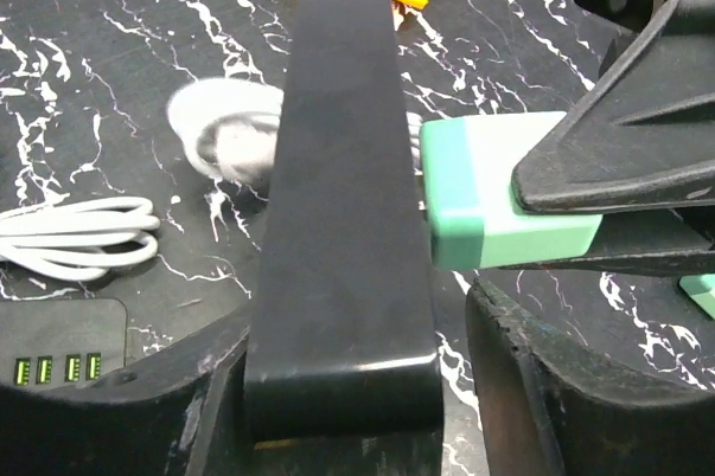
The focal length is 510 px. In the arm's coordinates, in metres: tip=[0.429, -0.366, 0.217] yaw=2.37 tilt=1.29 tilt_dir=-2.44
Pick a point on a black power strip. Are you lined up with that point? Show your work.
Black power strip: pixel (55, 348)
Spot straight below the gripper: (293, 366)
Offset right in the picture ≈ -0.126 m
Offset up in the picture ≈ 0.000 m
Picture right, in the arm's axes = (cos(yaw), sin(yaw)) = (cos(2.37), sin(2.37)) = (-0.717, 0.697)
Picture up, in the arm's axes = (-sin(yaw), cos(yaw)) = (-0.697, -0.717)
Move = offset right × picture right + offset up × picture up = -0.126 × (-0.717, 0.697) + 0.000 × (-0.697, -0.717) = (0.090, -0.088) m
Goal = tip + move = (0.429, -0.366) + (0.090, -0.088) = (0.519, -0.454) m
Distance to move = √(0.090² + (-0.088)²) = 0.126 m
Lined up (within 0.02 m)? 0.126 ≥ 0.02, so no
